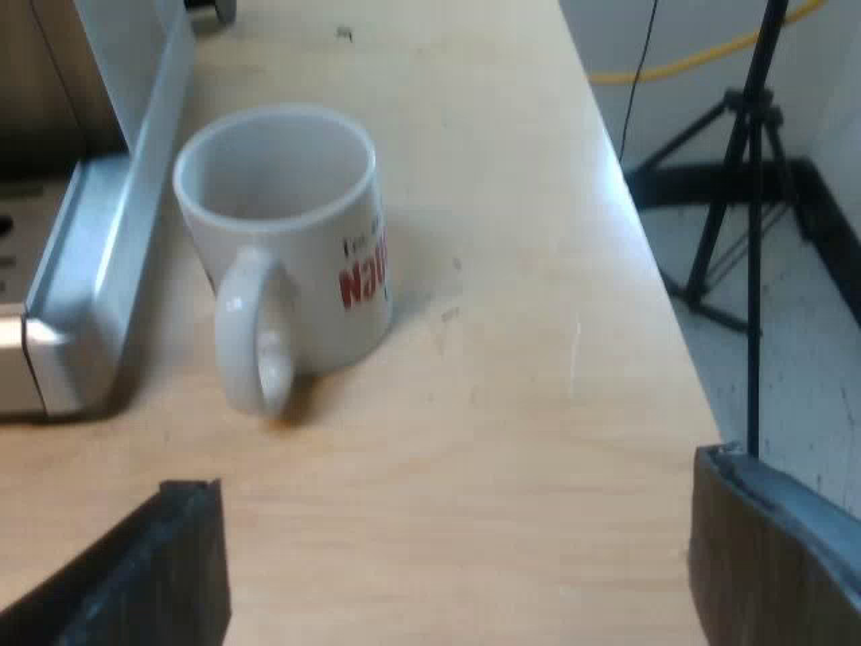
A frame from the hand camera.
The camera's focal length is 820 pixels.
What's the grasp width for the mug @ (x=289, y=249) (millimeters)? 78 millimeters.
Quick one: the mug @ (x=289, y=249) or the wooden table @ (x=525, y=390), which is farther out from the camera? The wooden table.
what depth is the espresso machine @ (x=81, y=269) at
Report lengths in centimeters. 35.9 centimeters.
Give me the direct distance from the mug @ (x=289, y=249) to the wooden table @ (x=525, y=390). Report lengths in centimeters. 12.6 centimeters.
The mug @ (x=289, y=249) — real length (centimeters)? 12.1 centimeters.
